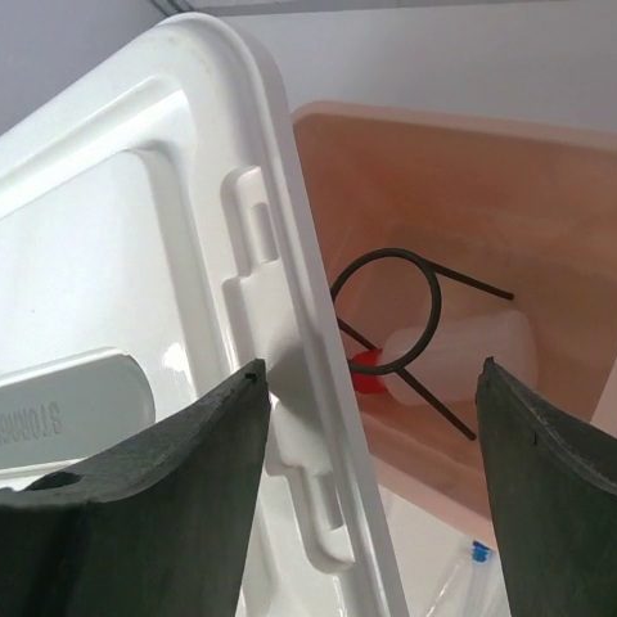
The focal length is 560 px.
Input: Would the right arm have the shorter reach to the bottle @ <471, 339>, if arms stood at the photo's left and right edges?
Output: yes
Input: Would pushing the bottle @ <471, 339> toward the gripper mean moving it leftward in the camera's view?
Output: yes
